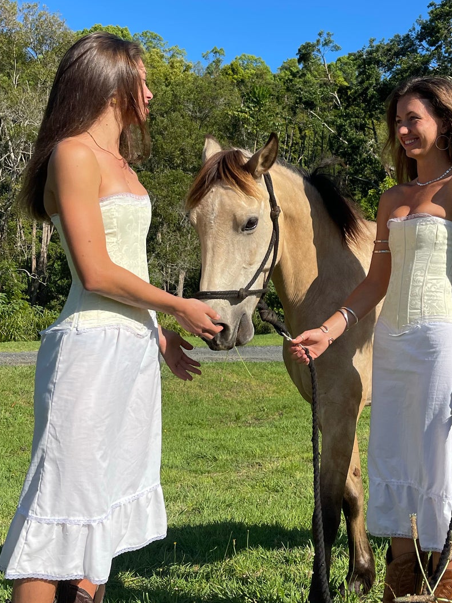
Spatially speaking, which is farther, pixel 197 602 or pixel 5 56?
pixel 5 56

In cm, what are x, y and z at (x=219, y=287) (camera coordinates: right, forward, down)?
(-3, 318, -6)

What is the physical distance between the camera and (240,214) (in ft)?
10.7

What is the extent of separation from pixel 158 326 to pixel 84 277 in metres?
0.48

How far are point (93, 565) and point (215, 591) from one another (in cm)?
161

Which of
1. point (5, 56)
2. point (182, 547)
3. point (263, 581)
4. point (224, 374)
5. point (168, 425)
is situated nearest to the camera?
point (263, 581)

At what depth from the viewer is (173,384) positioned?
11750 millimetres

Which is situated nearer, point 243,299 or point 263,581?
point 243,299

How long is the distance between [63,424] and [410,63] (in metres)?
28.6

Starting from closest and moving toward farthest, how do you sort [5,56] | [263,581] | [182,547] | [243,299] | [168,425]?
[243,299] → [263,581] → [182,547] → [168,425] → [5,56]

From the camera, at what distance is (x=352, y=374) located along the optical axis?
3531mm

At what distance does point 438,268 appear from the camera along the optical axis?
8.78ft

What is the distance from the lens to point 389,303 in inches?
111

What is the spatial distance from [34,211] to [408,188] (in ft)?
4.84

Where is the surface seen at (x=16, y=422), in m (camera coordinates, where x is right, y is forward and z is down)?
(-2.69, 9.72, 1.55)

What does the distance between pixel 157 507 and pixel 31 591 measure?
1.60ft

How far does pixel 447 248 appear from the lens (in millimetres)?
2667

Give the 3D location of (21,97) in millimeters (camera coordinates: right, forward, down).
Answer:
(-8660, 30911, -8715)

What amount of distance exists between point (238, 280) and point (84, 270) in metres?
1.00

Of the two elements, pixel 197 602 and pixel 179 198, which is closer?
pixel 197 602

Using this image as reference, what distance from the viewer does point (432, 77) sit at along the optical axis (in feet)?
9.63

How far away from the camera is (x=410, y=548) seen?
2794 millimetres

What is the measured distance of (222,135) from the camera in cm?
3150
